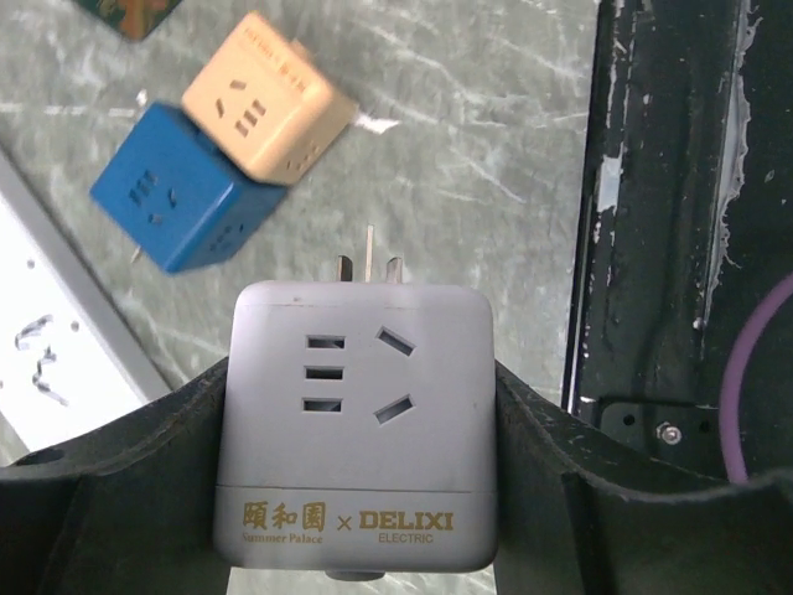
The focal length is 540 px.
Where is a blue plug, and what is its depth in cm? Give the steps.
Position in the image: (179, 197)
Endpoints: (143, 251), (218, 150)
Size in the image = √((218 - 143)² + (251 - 150)²) = 126 px
Real size ≈ 6.1 cm
Distance from the camera = focal length × real size / size in the image = 540 × 6.1 / 126 = 26.1 cm
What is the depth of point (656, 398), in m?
0.295
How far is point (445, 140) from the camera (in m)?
0.297
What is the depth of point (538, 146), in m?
0.293
